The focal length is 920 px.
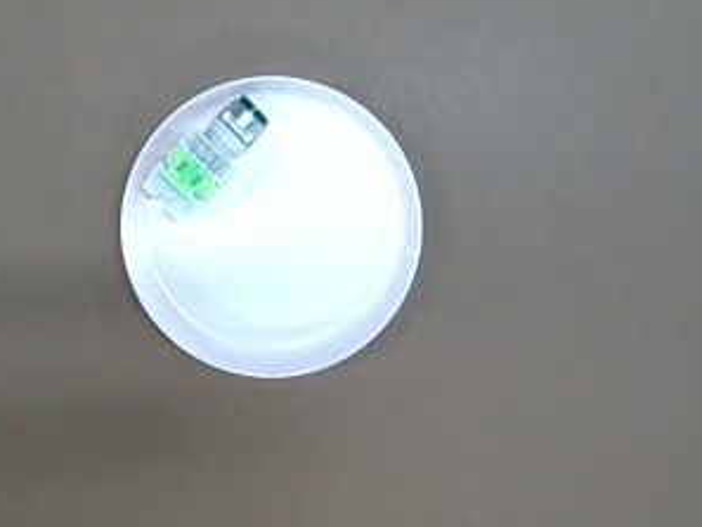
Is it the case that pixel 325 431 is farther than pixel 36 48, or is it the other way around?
pixel 325 431

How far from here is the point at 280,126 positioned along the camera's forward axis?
0.56 metres

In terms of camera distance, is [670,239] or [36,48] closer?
[36,48]

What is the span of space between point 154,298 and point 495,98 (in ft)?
0.80

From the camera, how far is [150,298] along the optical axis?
1.837 feet

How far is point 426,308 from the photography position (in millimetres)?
589

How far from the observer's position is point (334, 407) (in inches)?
23.28

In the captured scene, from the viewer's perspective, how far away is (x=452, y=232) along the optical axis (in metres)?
0.59

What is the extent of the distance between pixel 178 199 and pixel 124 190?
4.2cm

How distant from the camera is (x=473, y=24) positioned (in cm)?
57.3

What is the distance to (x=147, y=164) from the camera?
551 mm

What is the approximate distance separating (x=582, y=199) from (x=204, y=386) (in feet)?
0.87

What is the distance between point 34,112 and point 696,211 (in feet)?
1.37

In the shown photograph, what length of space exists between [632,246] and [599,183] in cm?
4.6

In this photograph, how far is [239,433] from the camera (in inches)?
23.17

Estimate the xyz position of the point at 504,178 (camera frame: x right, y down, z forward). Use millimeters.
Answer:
(94, -53, 585)

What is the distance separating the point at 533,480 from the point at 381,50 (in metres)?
0.29

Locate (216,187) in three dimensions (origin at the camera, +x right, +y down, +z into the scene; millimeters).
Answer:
(-81, -45, 541)

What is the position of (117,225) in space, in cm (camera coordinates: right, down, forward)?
(-14.8, -2.4, 56.8)

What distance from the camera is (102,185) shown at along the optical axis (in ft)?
1.85
